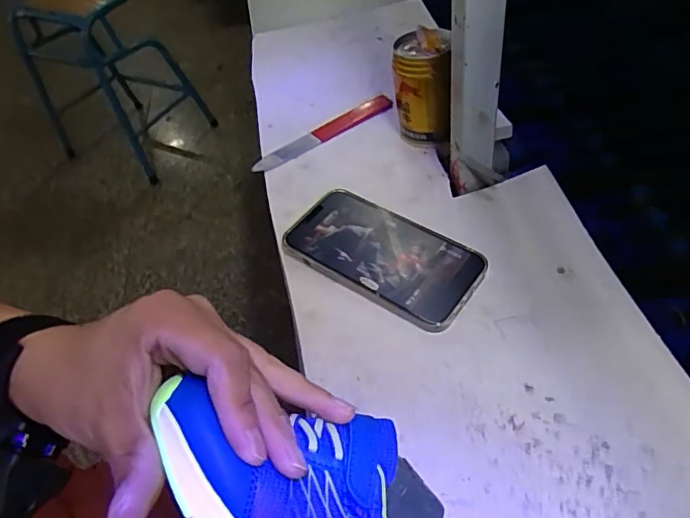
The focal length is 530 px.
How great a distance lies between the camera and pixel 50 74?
5.511 feet

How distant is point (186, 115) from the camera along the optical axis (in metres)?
1.86

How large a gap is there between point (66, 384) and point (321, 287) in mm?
209

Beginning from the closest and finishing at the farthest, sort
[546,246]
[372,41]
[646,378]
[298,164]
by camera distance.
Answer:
[646,378]
[546,246]
[298,164]
[372,41]

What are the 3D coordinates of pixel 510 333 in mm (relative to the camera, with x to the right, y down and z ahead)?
(122, 55, 380)

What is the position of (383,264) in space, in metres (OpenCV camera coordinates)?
(0.031, 0.004, 0.427)

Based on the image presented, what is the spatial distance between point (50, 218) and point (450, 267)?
5.424 ft

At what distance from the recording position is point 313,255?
1.459ft

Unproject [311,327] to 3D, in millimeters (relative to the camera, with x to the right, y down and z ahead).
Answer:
(-25, 52, 408)

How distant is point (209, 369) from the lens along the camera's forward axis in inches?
9.53

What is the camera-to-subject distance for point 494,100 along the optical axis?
415mm

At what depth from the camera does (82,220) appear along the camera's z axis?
1.72 m

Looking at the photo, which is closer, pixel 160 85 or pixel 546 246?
pixel 546 246

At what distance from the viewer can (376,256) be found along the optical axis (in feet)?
1.43

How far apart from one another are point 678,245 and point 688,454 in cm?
26.1

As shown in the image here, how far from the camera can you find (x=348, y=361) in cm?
38.3

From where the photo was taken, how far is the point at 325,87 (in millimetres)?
643

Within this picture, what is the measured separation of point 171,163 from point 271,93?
50.81 inches

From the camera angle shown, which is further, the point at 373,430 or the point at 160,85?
the point at 160,85

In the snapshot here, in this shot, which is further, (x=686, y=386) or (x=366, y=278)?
(x=366, y=278)

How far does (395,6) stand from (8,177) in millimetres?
1517

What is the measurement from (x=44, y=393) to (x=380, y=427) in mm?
165

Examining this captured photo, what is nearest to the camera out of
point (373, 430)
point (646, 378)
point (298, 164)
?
point (373, 430)
